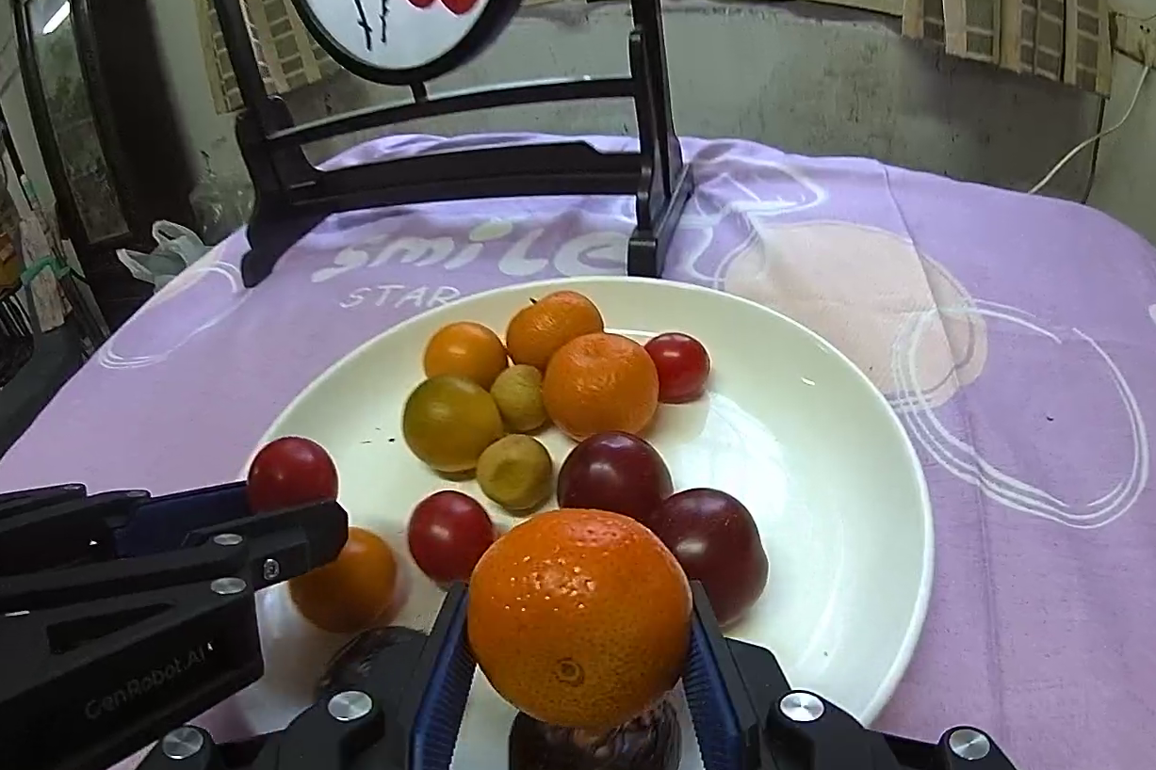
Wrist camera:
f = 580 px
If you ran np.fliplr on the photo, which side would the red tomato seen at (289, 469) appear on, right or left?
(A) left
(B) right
(B)
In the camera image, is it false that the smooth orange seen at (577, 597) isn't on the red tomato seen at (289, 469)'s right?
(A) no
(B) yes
(B)
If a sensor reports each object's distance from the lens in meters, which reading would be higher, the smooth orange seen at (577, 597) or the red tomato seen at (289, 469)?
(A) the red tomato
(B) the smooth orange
(A)
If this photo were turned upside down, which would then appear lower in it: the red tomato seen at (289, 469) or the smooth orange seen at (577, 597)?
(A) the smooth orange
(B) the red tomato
(B)
